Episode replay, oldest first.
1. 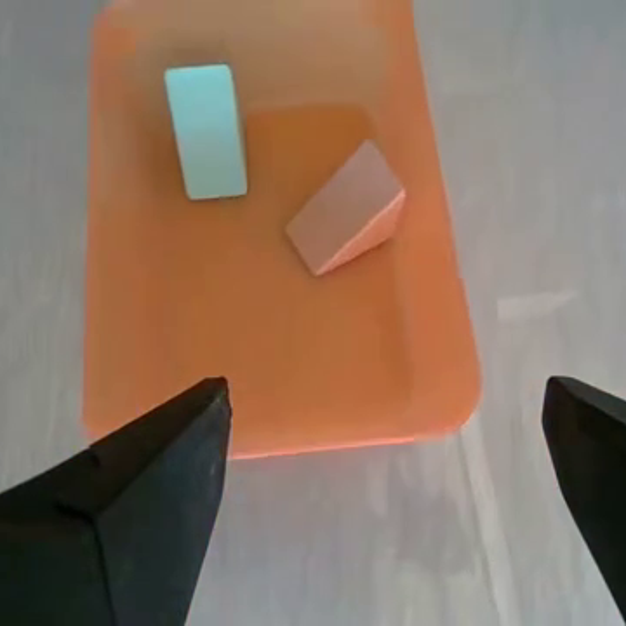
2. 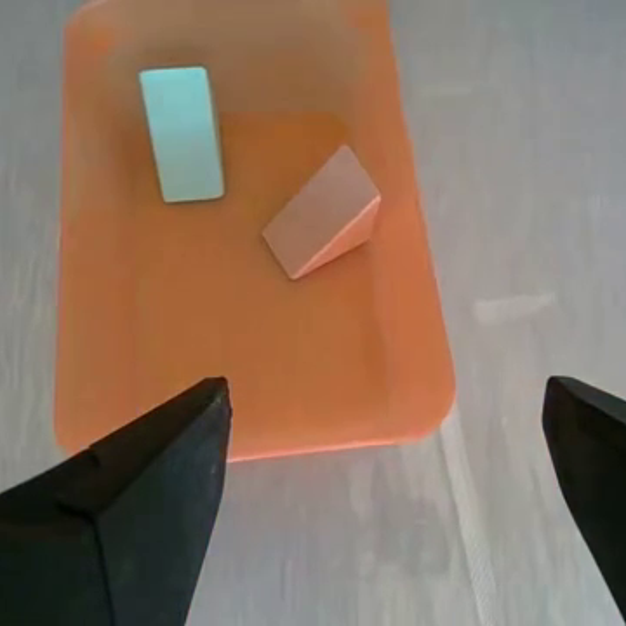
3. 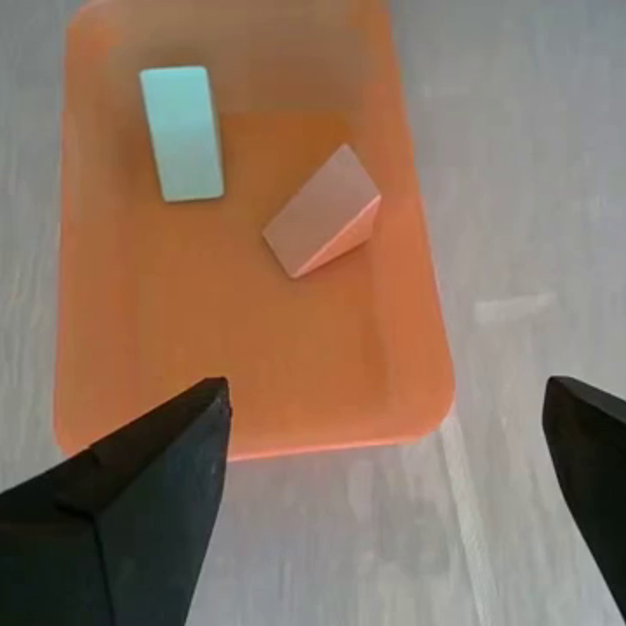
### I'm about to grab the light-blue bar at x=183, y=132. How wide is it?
roughly 3.0cm

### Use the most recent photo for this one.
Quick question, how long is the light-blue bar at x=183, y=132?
roughly 5.9cm

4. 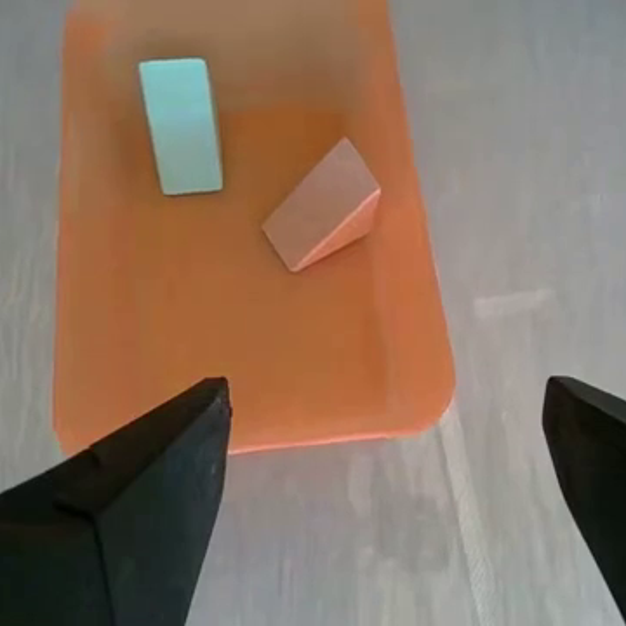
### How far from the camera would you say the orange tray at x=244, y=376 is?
roughly 24.6cm

